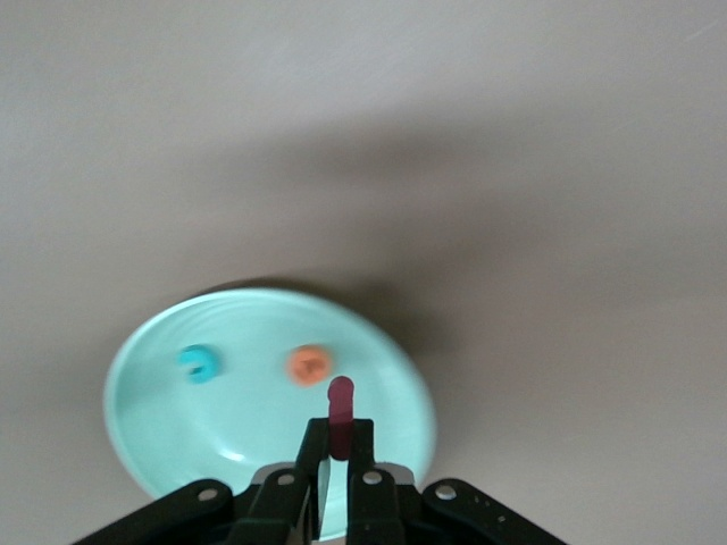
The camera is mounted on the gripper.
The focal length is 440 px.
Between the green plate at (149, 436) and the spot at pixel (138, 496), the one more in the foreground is the green plate at (149, 436).
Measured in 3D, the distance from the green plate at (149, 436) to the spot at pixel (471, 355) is 218 millimetres.
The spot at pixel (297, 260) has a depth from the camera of 255 millimetres.
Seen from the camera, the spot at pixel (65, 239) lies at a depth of 254 millimetres.
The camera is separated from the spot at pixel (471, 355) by 276 millimetres.
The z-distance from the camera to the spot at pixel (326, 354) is 270 millimetres.
